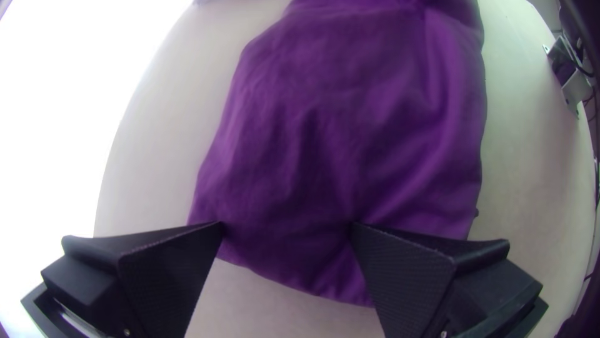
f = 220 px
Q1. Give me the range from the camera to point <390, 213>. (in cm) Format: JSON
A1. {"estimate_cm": 9}

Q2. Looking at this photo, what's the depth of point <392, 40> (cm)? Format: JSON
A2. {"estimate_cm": 10}

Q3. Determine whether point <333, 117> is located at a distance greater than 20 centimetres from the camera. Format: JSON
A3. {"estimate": false}

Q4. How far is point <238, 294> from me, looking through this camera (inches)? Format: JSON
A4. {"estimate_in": 6}

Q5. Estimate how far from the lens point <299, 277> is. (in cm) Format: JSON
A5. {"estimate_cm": 11}

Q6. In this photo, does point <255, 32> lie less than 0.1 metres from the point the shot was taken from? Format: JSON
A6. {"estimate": false}

